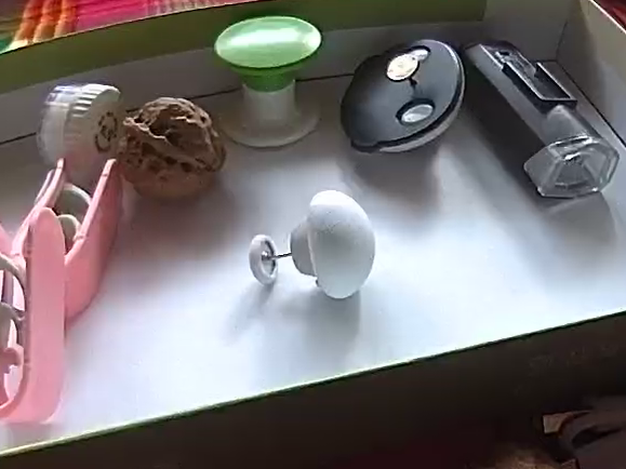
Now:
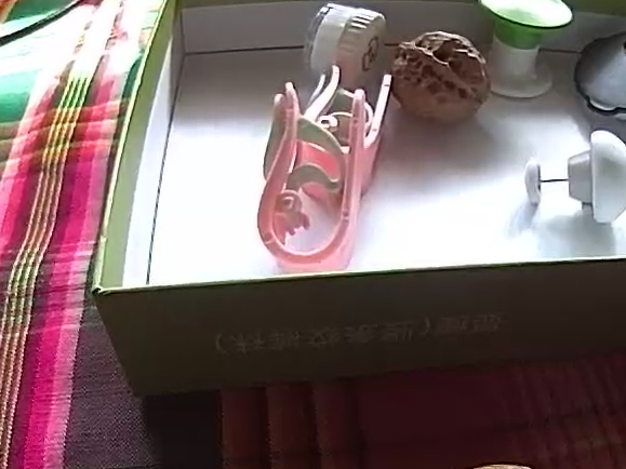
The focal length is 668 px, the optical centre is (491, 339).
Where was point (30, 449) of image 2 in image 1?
out of view
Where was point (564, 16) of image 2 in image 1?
[311, 46]
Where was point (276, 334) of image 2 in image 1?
out of view
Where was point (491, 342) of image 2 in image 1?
out of view
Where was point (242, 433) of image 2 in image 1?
out of view
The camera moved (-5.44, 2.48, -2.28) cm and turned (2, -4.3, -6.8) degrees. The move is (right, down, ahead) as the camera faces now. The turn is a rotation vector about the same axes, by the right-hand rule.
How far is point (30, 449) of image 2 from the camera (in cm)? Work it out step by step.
Match in image 1: out of view, so can't triangulate
Estimated depth ≈ 11.8 cm
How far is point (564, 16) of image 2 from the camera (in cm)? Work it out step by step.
Match in image 1: (311, 46)
Lens distortion: too large to triangulate
Estimated depth ≈ 20.8 cm
